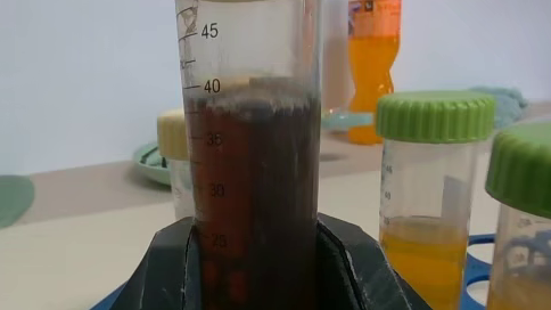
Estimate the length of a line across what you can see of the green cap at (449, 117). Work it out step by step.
Real size ≈ 3.2 cm
Opposite edges: (376, 117), (494, 117)
Apparent size = 494 − 376 = 118 px
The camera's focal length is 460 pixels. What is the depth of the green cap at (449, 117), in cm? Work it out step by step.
Distance = focal length × real size ÷ apparent size = 460 × 3.2 ÷ 118 = 12.5 cm
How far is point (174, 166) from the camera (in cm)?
12.9
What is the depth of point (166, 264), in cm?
7.3
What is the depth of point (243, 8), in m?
0.07
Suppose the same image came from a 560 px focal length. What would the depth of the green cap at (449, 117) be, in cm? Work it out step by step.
Distance = focal length × real size ÷ apparent size = 560 × 3.2 ÷ 118 = 15.2 cm
